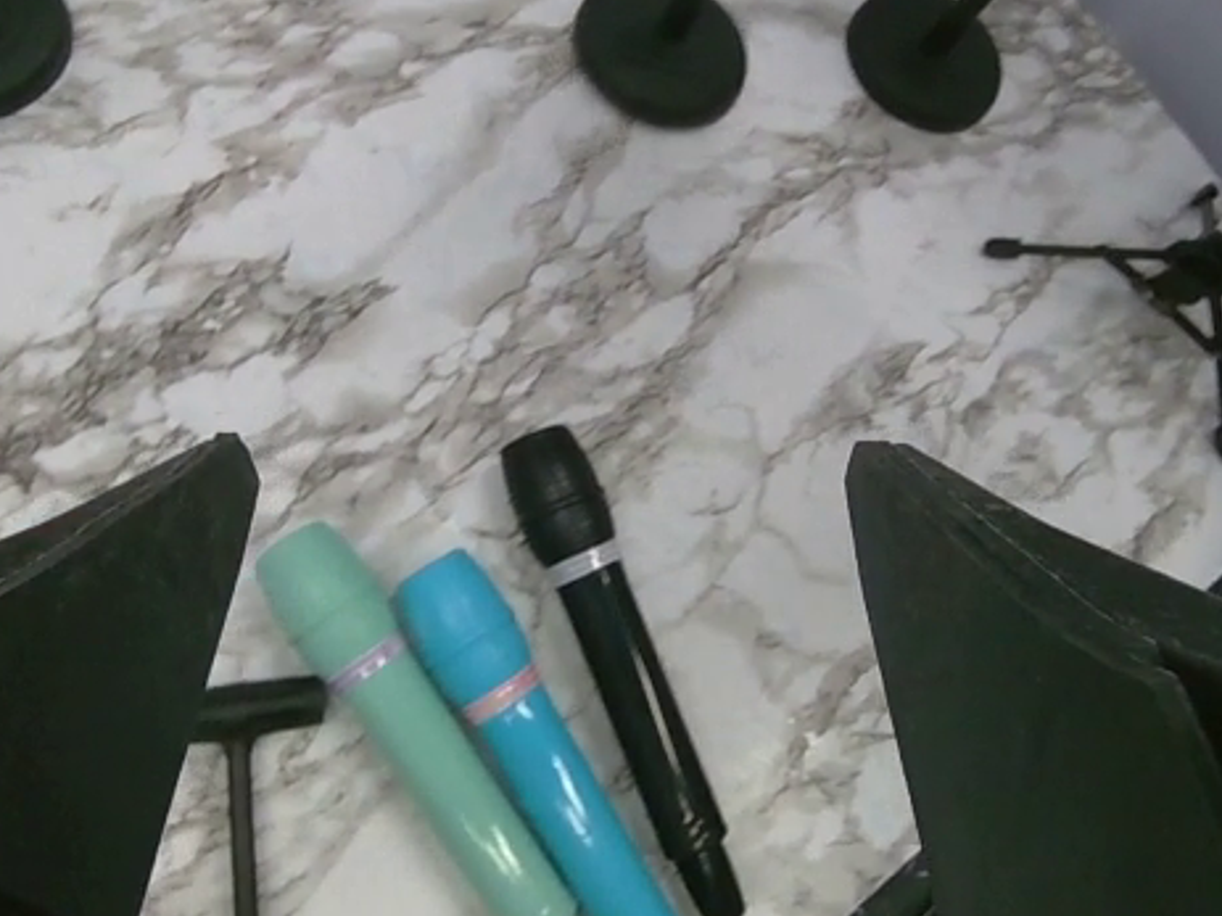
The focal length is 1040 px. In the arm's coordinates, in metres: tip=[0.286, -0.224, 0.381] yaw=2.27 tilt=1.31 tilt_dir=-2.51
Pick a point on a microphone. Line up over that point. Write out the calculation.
Microphone: pixel (468, 637)
Going straight down, the gripper lands at: (389, 689)
Error right in the image ≈ 0.031 m
Error up in the image ≈ 0.022 m
Image right, in the arm's axes = (cos(yaw), sin(yaw)) = (cos(2.27), sin(2.27)) = (-0.644, 0.765)
Image up, in the arm's axes = (-sin(yaw), cos(yaw)) = (-0.765, -0.644)
Move = error right × image right + error up × image up = 0.031 × (-0.644, 0.765) + 0.022 × (-0.765, -0.644) = (-0.037, 0.010) m
Goal = tip + move = (0.286, -0.224) + (-0.037, 0.010) = (0.249, -0.214) m
Distance to move = √((-0.037)² + 0.010²) = 0.038 m
Lined up before the move (within 0.02 m)? 0.038 ≥ 0.02, so no
